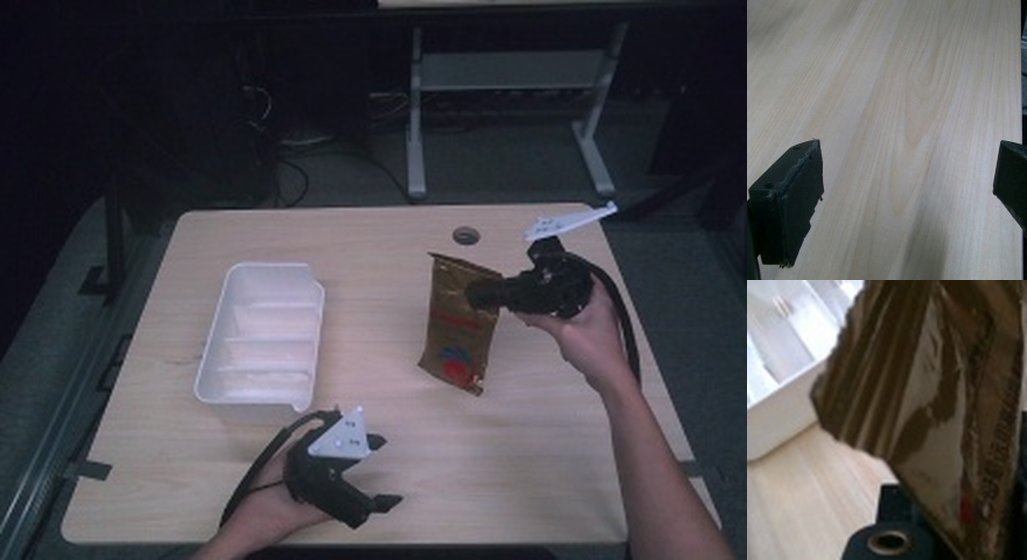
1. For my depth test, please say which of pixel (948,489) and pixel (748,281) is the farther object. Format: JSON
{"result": "pixel (748,281)"}
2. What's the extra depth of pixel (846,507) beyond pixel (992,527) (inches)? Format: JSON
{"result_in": 9.8}
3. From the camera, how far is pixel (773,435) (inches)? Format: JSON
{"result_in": 14.0}
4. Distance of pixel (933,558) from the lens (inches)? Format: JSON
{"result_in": 2.8}
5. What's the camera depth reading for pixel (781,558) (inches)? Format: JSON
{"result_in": 12.6}
